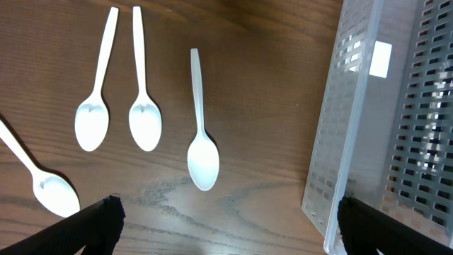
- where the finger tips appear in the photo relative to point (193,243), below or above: above
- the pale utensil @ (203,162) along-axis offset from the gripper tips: 16 cm
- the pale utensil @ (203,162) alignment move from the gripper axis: left by 3 cm, down by 9 cm
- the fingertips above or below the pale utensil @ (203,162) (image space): below
